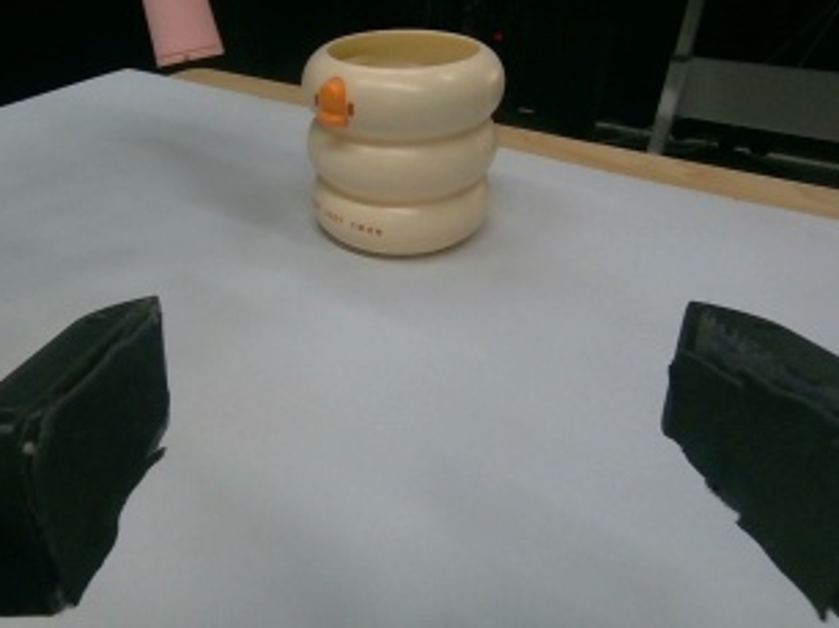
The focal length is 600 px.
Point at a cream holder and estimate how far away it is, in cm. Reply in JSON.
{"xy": [401, 86], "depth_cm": 27.0}
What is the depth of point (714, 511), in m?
0.194
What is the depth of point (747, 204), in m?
0.365
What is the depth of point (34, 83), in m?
0.944
